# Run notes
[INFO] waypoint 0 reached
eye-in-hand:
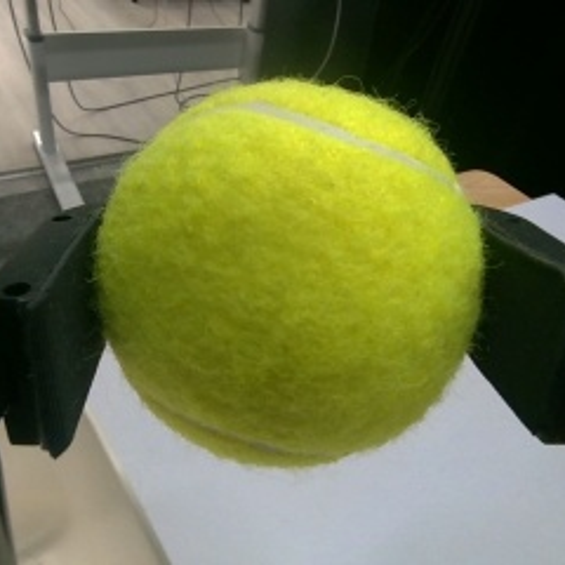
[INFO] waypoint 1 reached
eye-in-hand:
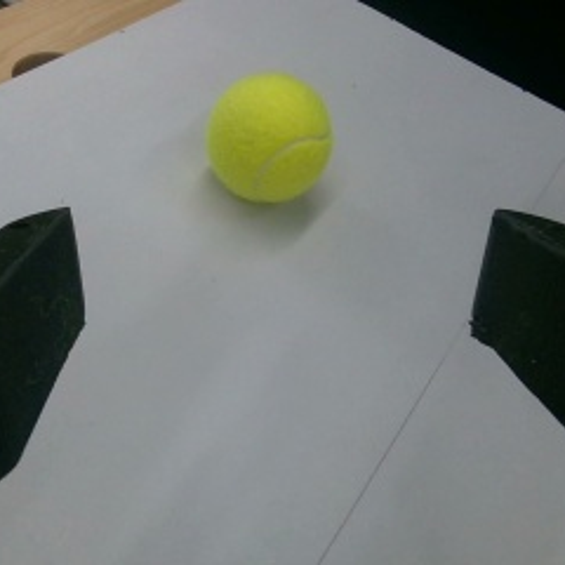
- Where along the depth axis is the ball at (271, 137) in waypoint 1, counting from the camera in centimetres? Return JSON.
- {"result_cm": 24.3}
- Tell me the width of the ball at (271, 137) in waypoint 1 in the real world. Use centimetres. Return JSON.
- {"result_cm": 6.4}
